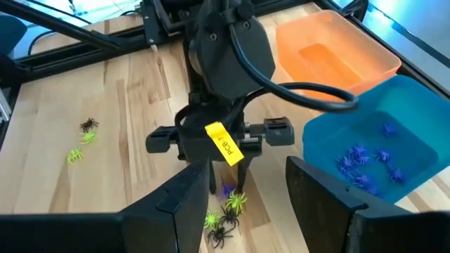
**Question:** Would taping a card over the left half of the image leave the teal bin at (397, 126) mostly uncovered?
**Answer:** Yes.

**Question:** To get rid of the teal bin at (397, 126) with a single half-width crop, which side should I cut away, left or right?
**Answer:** Right.

